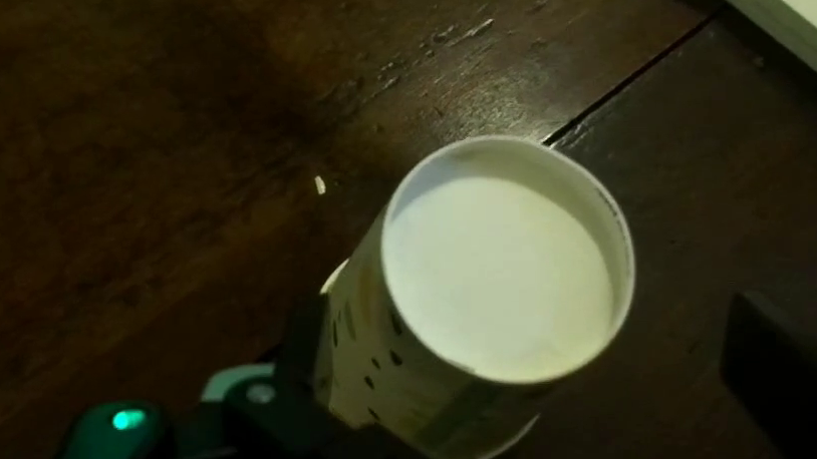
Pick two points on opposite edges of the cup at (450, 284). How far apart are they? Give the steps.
Real size ≈ 5.5 cm
Edges: (371, 226), (571, 374)
Size in the image = √((571 - 371)² + (374 - 226)²) = 249 px
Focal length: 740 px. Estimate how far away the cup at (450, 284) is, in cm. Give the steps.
Distance from the camera = focal length · real size / size in the image = 740 · 5.5 / 249 = 16.3 cm
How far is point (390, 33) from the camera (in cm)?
33.2
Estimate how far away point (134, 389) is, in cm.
25.7
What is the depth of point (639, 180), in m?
0.308
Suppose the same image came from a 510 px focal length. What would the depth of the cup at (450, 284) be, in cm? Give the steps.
Distance from the camera = focal length · real size / size in the image = 510 · 5.5 / 249 = 11.3 cm
